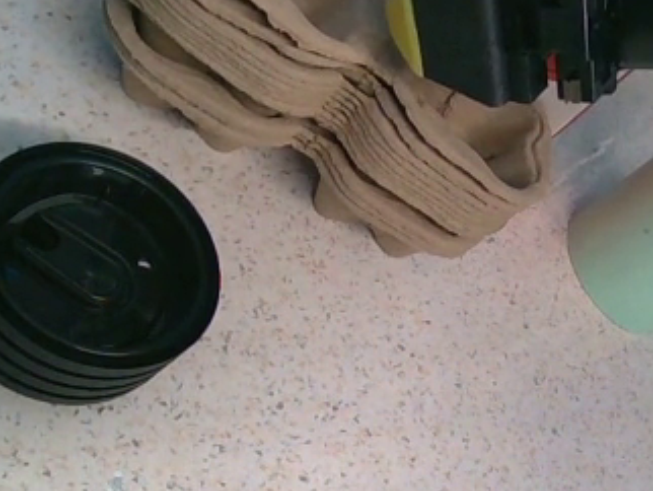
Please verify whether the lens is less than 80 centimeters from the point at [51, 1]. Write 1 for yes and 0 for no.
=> 1
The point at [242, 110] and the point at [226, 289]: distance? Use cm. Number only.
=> 8.2
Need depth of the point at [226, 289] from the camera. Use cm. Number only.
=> 38.3
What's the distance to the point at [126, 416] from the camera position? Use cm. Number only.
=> 32.7
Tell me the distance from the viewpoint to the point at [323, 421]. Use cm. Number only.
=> 37.2
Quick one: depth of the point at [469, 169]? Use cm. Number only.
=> 35.8
